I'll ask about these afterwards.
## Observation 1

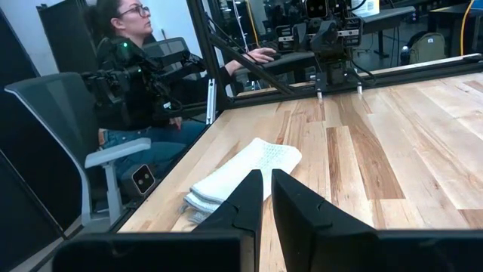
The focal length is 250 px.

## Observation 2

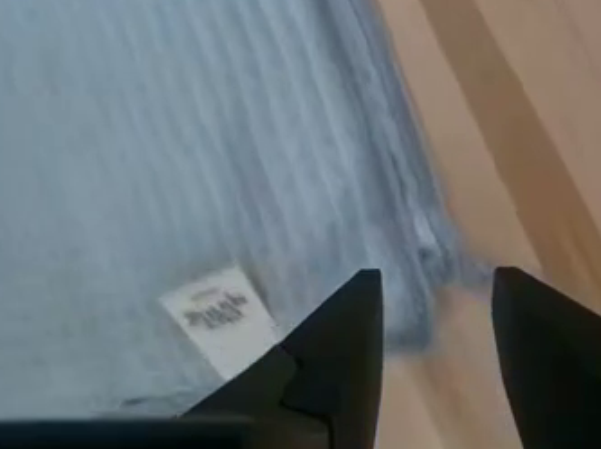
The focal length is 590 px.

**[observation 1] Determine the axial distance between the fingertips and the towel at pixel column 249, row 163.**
Along the gripper's pointing direction, the towel at pixel column 249, row 163 lies ahead of the fingertips by 30.1 centimeters.

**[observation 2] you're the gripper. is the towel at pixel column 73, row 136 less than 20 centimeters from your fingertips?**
Yes.

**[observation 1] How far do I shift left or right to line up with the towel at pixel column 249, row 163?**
The lateral shift required before the jaws line up with the towel at pixel column 249, row 163 is 0.2 centimeters to the left.

